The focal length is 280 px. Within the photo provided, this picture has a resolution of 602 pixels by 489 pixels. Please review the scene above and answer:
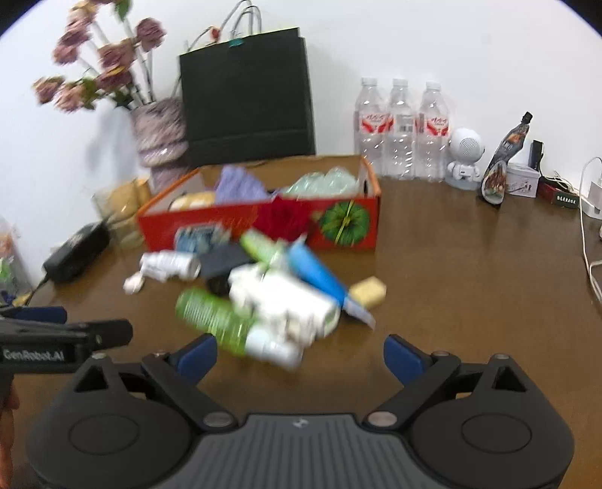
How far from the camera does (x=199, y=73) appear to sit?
411 mm

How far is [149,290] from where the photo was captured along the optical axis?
0.308m

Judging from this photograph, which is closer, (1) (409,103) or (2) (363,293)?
(2) (363,293)

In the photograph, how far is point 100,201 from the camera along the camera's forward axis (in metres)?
0.348

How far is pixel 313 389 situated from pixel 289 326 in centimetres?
5.4

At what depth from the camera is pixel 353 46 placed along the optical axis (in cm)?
43.0

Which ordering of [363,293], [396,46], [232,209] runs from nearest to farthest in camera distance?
[363,293], [232,209], [396,46]

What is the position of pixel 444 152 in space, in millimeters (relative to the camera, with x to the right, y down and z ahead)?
(304, -251, 507)

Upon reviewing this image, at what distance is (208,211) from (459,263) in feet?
1.011

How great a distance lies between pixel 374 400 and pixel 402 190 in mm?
429

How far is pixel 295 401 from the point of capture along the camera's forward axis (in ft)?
0.605

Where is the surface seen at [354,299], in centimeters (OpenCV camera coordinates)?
(4.8, 2.7, 25.3)

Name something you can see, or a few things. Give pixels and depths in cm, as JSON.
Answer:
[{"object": "purple pouch", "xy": [239, 186], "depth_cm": 41.7}, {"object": "blue tube", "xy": [320, 275], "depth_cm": 25.0}, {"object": "black bag", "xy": [247, 98], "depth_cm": 43.4}, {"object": "green bottle", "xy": [215, 320], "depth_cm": 22.2}, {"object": "yellow block", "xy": [369, 292], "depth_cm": 25.8}, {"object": "iridescent bag", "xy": [324, 184], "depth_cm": 38.8}]

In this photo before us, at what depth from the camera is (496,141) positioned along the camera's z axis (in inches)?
19.10

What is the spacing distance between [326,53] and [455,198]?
0.394 meters

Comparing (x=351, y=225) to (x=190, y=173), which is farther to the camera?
(x=190, y=173)

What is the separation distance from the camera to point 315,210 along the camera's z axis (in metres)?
0.306

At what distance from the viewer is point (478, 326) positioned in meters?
0.219
